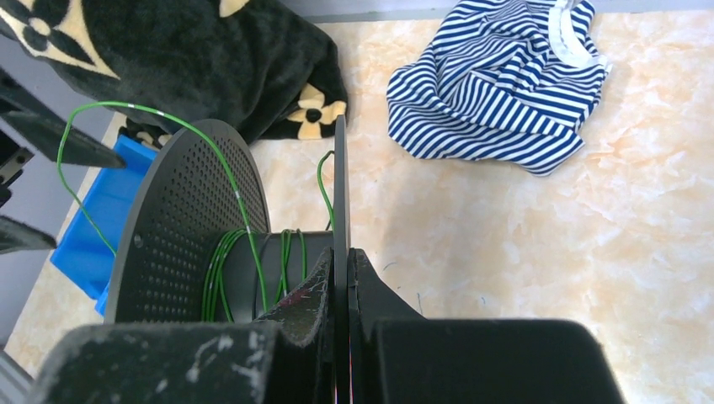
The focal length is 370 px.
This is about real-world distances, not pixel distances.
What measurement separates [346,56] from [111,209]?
1.371 feet

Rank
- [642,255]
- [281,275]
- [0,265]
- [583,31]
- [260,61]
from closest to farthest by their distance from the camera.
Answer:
[281,275]
[642,255]
[583,31]
[260,61]
[0,265]

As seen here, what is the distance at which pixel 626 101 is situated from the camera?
372mm

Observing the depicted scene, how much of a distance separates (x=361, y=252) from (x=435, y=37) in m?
0.395

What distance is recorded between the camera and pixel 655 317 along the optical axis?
1.023 feet

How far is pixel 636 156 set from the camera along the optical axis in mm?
353

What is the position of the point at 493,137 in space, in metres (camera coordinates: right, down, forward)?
(0.145, -0.071, 0.386)

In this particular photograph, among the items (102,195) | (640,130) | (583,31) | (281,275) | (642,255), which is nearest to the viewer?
(281,275)

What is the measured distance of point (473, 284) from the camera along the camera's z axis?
37.9 cm

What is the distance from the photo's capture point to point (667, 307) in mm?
311

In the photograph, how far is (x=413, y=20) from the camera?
20.19 inches

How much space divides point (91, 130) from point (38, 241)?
2.253 ft

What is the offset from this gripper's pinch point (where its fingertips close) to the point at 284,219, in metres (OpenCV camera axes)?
(-0.096, 0.000, 0.353)

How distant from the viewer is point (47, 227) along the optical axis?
72.6cm

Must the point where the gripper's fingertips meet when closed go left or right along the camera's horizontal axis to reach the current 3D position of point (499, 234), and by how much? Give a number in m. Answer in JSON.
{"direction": "right", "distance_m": 0.154}

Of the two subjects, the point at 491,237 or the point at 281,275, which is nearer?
the point at 281,275

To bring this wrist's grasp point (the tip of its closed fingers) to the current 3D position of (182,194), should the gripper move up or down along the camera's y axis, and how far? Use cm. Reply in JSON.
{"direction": "up", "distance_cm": 2.4}

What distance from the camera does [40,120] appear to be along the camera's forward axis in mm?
240

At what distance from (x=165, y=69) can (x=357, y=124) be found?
0.804ft

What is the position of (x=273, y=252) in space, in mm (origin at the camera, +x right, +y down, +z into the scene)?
(-41, 23, 176)

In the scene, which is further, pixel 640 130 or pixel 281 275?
pixel 640 130

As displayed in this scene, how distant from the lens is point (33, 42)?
0.417m

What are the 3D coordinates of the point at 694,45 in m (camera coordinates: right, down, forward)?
(0.338, -0.159, 0.362)

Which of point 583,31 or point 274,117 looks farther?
point 274,117

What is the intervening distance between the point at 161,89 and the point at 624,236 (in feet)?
1.763

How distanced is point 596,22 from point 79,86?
631 mm

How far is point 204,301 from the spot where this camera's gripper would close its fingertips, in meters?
0.064
